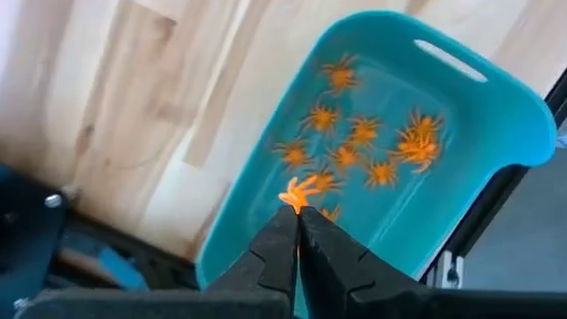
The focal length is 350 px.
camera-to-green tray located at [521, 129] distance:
20cm
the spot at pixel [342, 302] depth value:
6cm
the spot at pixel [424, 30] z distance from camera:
18cm
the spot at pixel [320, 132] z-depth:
27cm
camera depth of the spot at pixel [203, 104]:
27cm
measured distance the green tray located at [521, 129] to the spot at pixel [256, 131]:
17cm
